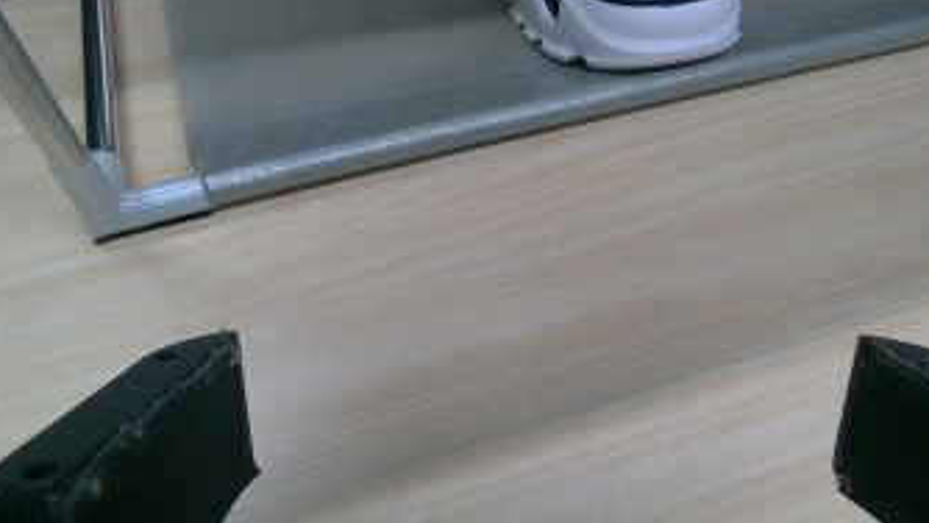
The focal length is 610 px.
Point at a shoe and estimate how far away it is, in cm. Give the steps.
Location: (627, 29)
Opposite edges: (521, 29), (735, 29)
Size in pixels = 735 - 521 = 214 px
Physical size ≈ 7.9 cm
Depth = focal length × physical size / size in pixels = 610 × 7.9 / 214 = 22.5 cm
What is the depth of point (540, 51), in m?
0.23
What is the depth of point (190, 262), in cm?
18.3
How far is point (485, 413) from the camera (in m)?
0.16
